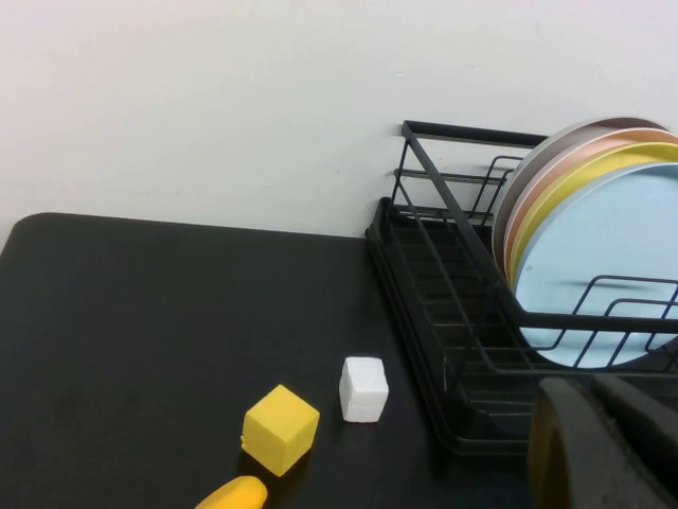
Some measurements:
What is the distance between the camera and the rack at (424,266)? A rough figure will do. -> Roughly 69 cm from the viewpoint.
What is the distance between the camera and pixel (377,278)? A rough figure will do. -> Roughly 67 cm from the viewpoint.
What is the distance between the camera and pixel (457,326)? A rough figure will do. -> Roughly 61 cm from the viewpoint.
